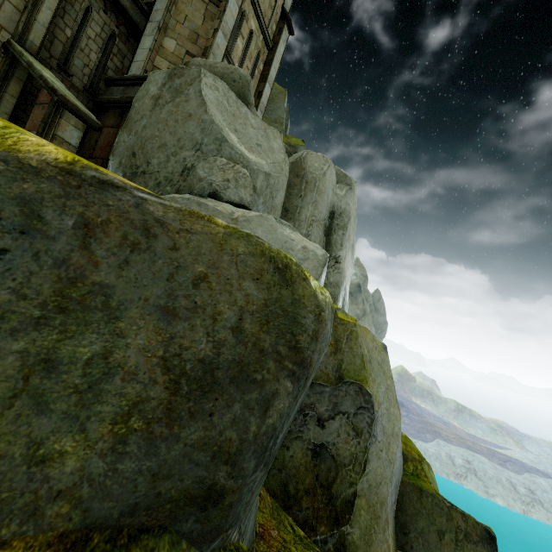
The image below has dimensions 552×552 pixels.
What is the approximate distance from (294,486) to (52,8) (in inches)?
577

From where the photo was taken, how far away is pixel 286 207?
446 inches

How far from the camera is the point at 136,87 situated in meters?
9.66

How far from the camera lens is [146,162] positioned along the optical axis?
753 centimetres

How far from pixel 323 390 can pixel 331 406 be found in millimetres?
558

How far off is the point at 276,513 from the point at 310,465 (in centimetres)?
490

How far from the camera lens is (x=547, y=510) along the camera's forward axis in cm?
3609

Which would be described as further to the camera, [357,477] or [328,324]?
[357,477]

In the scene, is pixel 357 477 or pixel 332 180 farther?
pixel 332 180

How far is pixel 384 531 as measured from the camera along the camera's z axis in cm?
739

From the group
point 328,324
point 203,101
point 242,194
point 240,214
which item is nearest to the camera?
point 328,324

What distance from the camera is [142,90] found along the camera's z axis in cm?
850

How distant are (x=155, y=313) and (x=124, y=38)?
14.2 meters

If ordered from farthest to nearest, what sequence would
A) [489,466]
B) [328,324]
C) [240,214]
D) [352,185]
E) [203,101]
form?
[489,466], [352,185], [203,101], [240,214], [328,324]

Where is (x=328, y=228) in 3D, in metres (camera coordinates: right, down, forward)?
(2.54, -2.33, 13.45)

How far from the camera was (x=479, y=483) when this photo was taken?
125 feet

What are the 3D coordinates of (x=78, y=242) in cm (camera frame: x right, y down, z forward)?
(-65, -11, 91)

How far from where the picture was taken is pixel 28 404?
76cm

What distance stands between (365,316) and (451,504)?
50874mm

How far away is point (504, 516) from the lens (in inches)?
1351

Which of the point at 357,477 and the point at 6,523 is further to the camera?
the point at 357,477

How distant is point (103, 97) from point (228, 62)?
231 inches

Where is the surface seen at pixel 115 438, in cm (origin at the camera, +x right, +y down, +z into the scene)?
(-47, 48, 81)
